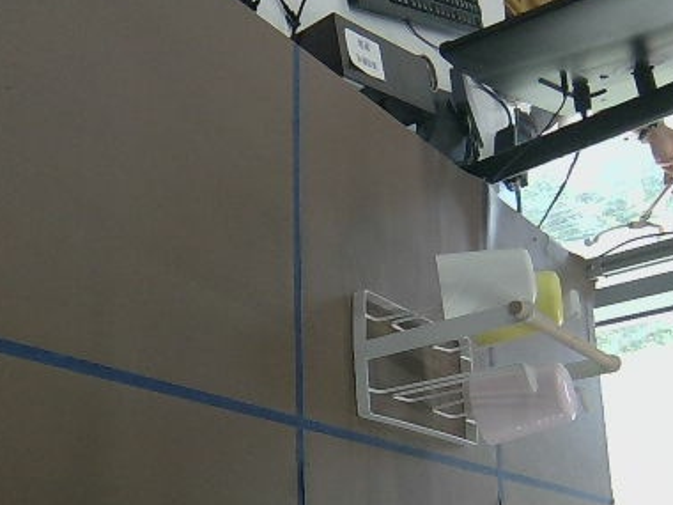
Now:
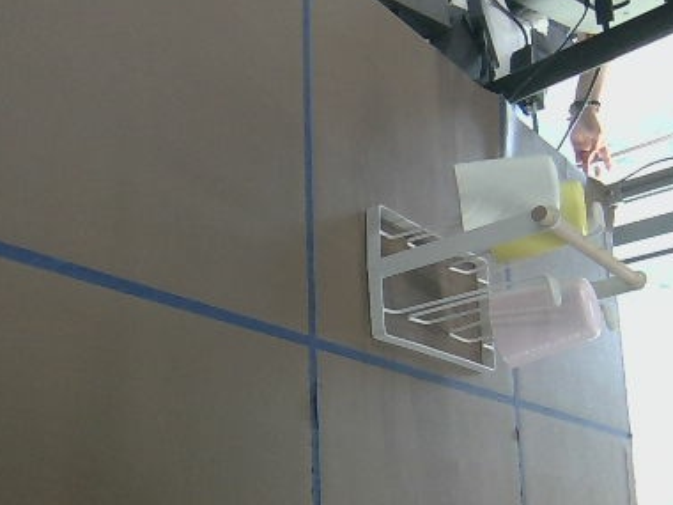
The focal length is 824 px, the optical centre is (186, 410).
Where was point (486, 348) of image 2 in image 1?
[469, 423]
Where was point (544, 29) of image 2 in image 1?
[527, 109]
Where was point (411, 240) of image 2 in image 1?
[396, 322]
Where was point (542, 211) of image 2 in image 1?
[518, 306]
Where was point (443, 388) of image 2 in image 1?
[428, 463]
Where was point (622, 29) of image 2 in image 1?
[599, 118]
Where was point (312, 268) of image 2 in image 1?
[300, 352]
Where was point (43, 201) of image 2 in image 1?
[45, 299]
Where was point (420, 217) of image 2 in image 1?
[405, 299]
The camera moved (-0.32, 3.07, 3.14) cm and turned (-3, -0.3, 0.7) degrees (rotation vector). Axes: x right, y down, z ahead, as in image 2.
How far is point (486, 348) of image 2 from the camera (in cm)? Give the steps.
Same point in image 1: (469, 423)
Lens distortion: small
Corrected for the turn = (469, 423) rotated by (3, 0.3, -0.7) degrees = (474, 376)
Parallax in y = 376 - 348 = 28 px
Pixels from centre = 376 - 410 = -34 px
Depth = (focal length * move down - pixels from centre * move ahead) / parallax = (824 * 3.07 - (-34) * 3.14) / 28 = (2529.68 - (-106.76)) / 28 = 2636.44 / 28 = 94.2 cm
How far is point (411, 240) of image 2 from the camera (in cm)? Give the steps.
Same point in image 1: (396, 322)
Lens distortion: small
Corrected for the turn = (396, 322) rotated by (3, 0.3, -0.7) degrees = (401, 275)
Parallax in y = 275 - 240 = 35 px
Pixels from centre = 275 - 410 = -135 px
Depth = (focal length * move down - pixels from centre * move ahead) / parallax = (824 * 3.07 - (-135) * 3.14) / 35 = (2529.68 - (-423.9)) / 35 = 2953.58 / 35 = 84.4 cm
